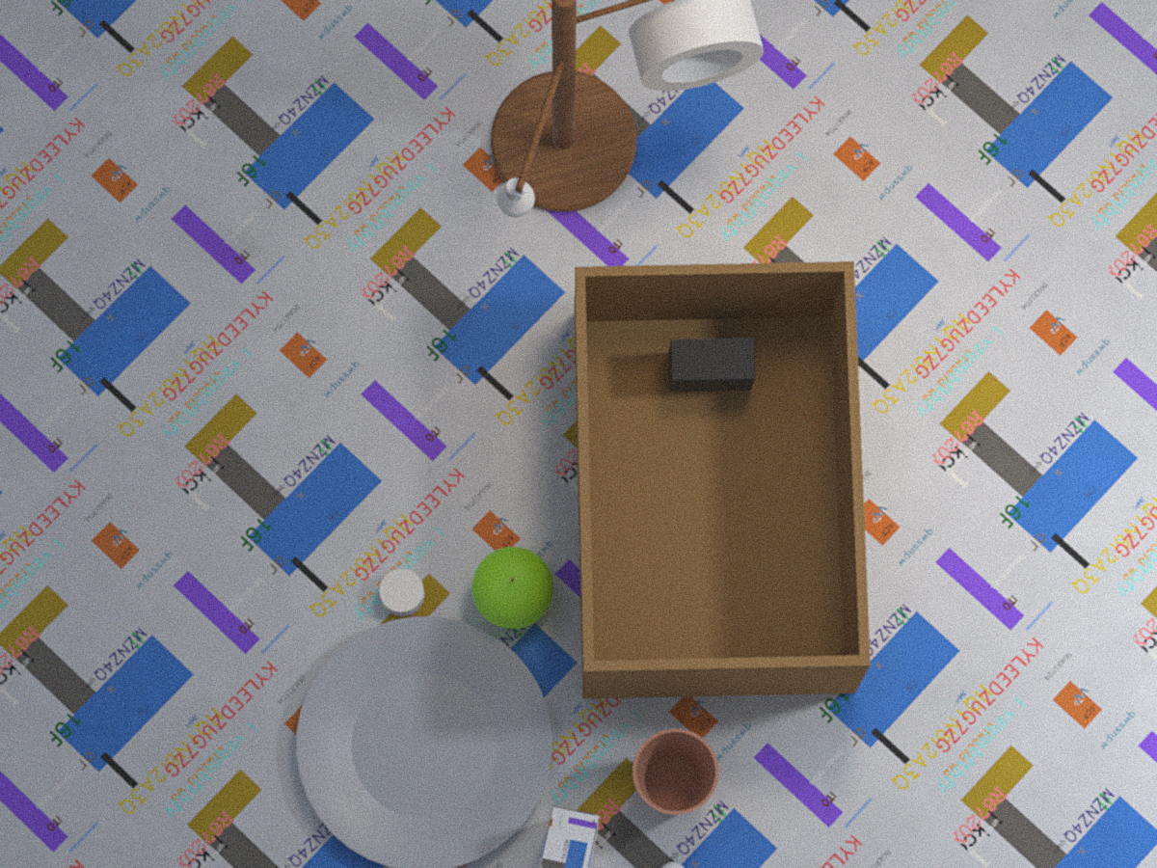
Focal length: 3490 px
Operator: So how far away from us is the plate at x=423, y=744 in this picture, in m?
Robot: roughly 3.31 m
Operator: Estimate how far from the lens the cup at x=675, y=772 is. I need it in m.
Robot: roughly 3.31 m
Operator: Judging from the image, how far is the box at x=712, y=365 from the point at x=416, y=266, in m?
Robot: roughly 0.32 m
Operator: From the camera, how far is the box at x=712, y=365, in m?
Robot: roughly 3.32 m
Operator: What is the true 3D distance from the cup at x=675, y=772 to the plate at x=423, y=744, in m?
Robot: roughly 0.24 m
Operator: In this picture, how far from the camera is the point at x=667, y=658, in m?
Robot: roughly 3.33 m
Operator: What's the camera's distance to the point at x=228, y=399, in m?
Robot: roughly 3.39 m
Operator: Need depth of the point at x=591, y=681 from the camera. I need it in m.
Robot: roughly 3.22 m
